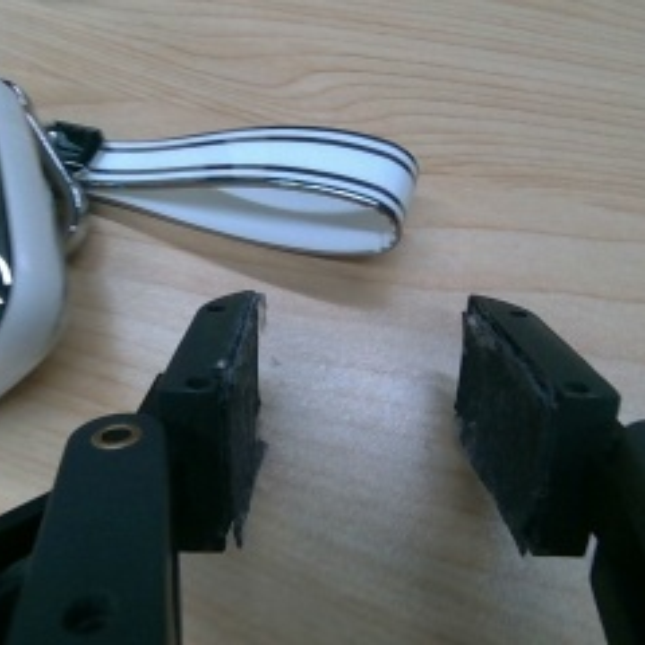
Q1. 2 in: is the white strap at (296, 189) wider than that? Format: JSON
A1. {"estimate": false}

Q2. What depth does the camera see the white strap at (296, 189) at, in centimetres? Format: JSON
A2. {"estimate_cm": 11.3}

